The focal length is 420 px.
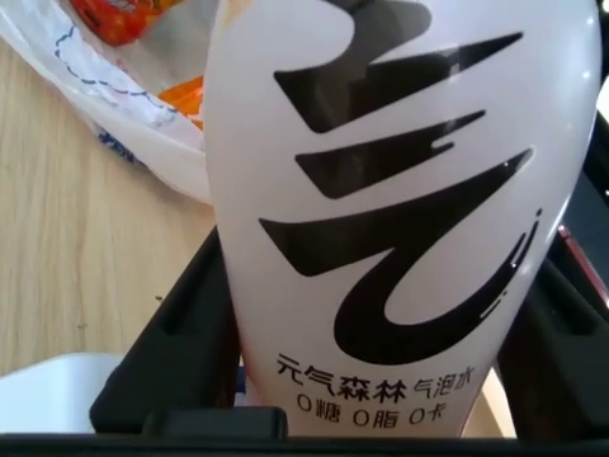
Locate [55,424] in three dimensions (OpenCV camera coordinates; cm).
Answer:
(-6.5, 5.1, 11.2)

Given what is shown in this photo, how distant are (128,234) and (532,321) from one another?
25.8 cm

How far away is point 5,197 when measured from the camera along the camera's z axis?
0.212 metres

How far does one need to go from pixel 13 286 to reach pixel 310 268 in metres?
0.181

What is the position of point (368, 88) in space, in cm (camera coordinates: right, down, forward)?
(0.9, -1.9, 5.5)

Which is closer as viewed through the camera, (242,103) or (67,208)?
(242,103)

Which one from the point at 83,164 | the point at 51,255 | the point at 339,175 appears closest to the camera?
the point at 339,175

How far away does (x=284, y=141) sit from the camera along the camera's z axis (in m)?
0.061

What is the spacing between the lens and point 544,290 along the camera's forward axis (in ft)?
0.287

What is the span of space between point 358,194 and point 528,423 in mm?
61

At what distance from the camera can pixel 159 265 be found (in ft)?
0.969

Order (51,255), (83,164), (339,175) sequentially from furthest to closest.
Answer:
(83,164) > (51,255) > (339,175)

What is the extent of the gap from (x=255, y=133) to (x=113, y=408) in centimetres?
4.8

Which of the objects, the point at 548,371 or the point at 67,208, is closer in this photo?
the point at 548,371

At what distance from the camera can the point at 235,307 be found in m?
0.087

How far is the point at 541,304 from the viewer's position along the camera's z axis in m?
0.083

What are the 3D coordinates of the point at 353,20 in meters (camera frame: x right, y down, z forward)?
(0.006, -0.027, 0.054)

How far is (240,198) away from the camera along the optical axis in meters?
0.069

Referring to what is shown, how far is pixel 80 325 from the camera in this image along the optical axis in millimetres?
215

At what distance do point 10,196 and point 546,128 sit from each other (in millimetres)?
239

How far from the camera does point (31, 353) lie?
0.185 metres

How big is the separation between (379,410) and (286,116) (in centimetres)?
5.9

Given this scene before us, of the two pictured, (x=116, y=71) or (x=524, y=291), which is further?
(x=116, y=71)
